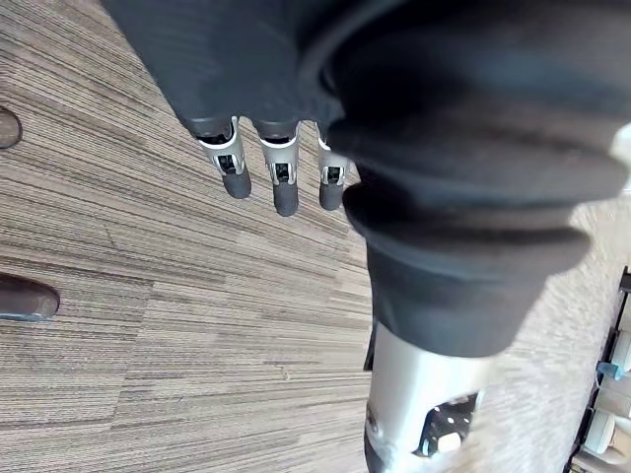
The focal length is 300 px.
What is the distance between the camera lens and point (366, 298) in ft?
3.13

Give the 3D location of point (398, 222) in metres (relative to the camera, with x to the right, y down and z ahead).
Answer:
(0.016, -0.006, 0.063)

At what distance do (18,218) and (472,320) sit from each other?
612 mm

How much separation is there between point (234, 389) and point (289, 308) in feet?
0.76

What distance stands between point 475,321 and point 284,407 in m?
0.89

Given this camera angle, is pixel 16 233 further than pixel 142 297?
No

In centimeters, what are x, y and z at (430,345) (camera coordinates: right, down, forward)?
(2.7, 2.5, 7.6)

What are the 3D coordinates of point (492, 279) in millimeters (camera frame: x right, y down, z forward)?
(34, 6, 60)

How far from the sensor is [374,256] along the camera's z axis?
75mm

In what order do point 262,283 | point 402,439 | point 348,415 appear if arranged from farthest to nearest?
point 348,415
point 262,283
point 402,439

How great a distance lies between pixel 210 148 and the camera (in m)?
0.13

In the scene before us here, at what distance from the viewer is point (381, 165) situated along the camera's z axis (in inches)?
2.34

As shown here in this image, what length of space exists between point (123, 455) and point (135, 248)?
0.42 m

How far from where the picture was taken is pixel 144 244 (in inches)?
21.29

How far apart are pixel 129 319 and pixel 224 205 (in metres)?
0.28

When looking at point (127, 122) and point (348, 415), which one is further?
point (348, 415)

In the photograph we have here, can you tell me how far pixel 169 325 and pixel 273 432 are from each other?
456 millimetres

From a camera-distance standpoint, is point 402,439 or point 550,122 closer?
point 550,122

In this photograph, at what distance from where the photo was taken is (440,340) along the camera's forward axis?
73mm

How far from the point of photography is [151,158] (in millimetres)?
519

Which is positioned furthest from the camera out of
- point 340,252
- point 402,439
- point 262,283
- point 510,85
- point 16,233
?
point 340,252

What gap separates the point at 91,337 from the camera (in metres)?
0.52

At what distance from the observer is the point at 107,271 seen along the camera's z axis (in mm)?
516
